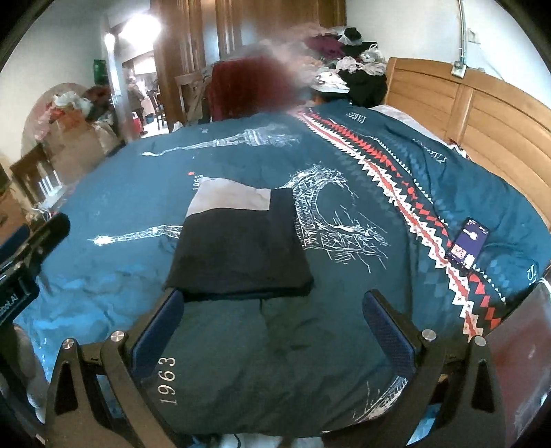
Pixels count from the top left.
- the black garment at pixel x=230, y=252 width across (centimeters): 26
